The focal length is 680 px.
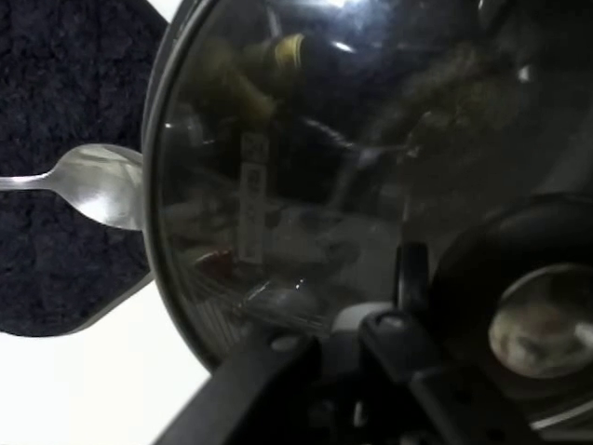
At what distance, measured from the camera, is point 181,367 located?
37.0 cm

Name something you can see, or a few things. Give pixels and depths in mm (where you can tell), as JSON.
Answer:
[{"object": "spoon", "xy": [100, 181], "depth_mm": 306}, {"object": "dark knob", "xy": [556, 322], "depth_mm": 149}, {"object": "glass lid", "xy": [467, 28]}]

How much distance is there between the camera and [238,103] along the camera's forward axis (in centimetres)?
18.0

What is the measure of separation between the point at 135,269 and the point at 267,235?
6.10 inches

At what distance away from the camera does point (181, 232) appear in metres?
0.191

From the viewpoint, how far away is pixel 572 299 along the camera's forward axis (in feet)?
0.479

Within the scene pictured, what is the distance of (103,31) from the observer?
0.930ft

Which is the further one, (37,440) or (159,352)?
(37,440)

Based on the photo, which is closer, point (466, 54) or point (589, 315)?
point (589, 315)

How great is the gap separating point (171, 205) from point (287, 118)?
0.124 ft

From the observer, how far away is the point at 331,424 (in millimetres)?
119

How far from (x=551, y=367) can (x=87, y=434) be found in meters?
0.301

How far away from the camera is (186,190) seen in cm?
18.7

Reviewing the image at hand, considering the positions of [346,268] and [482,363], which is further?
[346,268]

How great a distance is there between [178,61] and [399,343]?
0.305ft

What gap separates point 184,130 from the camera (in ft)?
0.592

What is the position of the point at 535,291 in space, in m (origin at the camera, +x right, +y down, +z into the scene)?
(0.053, 0.016, 0.146)

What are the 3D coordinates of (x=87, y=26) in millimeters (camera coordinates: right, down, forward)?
(-80, -77, 283)
